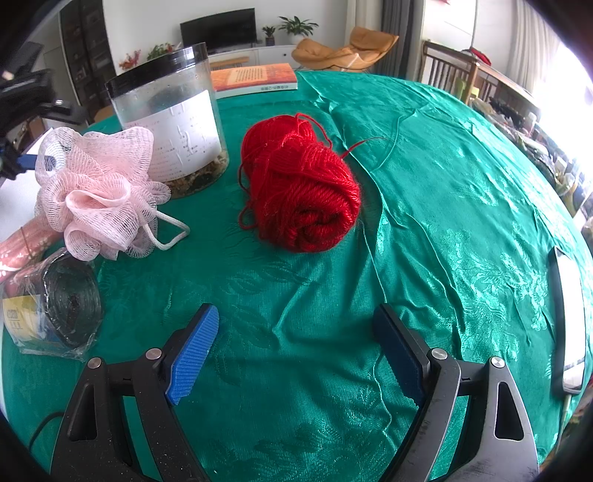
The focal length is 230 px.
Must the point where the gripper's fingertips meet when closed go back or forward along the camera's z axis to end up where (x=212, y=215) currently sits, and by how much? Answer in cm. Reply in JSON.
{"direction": "forward", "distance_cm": 3.1}

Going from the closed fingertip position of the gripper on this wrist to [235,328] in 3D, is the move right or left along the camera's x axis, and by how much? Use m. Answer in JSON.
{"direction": "left", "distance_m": 0.032}

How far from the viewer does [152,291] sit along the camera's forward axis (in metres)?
0.126

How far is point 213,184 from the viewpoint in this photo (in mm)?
181

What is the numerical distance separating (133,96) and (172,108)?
0.102 ft

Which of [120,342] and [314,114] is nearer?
[120,342]

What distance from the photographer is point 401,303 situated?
0.386 ft

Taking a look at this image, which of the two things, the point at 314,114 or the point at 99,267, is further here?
the point at 314,114

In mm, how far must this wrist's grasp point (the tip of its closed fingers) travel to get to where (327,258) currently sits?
36

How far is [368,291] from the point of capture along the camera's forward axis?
12.3cm

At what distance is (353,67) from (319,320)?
6.350 ft

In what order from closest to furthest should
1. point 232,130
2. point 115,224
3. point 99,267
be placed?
point 115,224 → point 99,267 → point 232,130

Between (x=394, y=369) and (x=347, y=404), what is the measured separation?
0.096 feet

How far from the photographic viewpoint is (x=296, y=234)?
0.116 meters

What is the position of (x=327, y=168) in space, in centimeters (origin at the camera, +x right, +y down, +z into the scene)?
(1.6, -3.8, 10.5)

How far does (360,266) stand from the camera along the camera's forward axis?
0.132m

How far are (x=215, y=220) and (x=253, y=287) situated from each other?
0.204 ft

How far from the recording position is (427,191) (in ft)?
0.573

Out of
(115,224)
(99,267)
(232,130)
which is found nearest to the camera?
(115,224)

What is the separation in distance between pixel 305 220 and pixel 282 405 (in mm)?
91

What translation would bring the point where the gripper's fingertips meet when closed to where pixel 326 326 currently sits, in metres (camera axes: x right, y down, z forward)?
(0.016, 0.005, -0.016)

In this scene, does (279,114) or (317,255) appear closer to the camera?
(317,255)

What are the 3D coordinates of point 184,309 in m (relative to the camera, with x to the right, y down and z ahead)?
(-0.064, 0.037, 0.119)

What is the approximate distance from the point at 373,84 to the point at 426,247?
42.4cm

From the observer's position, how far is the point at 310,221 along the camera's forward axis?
11.1 cm

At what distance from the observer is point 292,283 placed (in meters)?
0.128

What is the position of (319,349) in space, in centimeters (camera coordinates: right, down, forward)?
(1.3, 5.2, 10.6)
